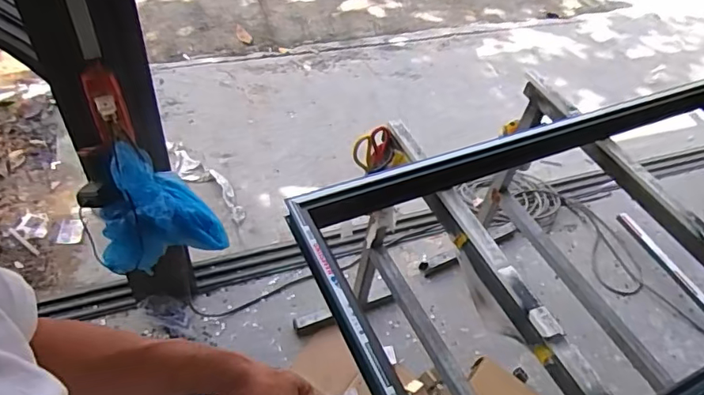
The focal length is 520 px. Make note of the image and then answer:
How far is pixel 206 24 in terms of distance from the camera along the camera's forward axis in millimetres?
2677

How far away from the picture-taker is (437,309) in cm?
166.1

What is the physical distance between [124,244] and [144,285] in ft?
1.477

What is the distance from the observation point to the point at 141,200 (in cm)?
102.8

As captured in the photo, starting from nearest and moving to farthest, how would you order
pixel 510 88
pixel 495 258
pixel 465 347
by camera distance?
pixel 495 258 < pixel 465 347 < pixel 510 88

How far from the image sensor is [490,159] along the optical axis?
3.400 ft

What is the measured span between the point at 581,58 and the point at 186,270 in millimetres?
2143

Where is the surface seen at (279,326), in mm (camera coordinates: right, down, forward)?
(-221, 395, 1585)

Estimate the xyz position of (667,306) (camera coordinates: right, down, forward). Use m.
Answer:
(1.052, 0.366, 1.729)

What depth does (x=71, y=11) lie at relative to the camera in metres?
0.850

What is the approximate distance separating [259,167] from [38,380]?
1799 mm

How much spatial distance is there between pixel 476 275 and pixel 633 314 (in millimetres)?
1047

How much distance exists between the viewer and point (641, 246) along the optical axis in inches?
73.67

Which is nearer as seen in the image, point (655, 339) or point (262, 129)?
point (655, 339)

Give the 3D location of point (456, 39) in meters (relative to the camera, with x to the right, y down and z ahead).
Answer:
(0.562, -0.851, 2.779)

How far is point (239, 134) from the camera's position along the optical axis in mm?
2137

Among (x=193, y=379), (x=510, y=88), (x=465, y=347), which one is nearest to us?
(x=193, y=379)

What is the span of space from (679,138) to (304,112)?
5.515ft

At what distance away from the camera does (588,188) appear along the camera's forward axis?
2052 millimetres

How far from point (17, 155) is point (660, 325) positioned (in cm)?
231.5

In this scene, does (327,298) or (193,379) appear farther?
(327,298)

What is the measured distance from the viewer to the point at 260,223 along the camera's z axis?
1854 mm

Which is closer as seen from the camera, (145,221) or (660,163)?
(145,221)
